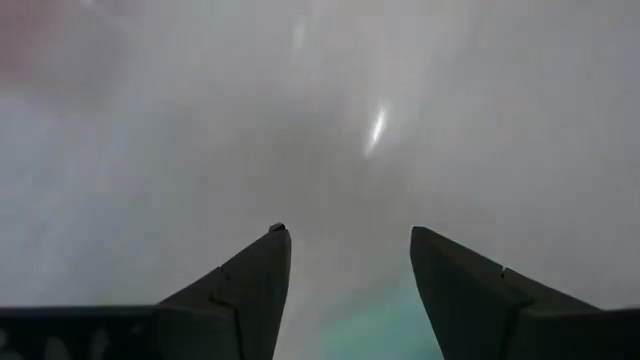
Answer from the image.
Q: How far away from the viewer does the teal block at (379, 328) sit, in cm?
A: 18.3 centimetres
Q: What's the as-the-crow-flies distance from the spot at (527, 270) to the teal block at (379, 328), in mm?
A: 95 millimetres
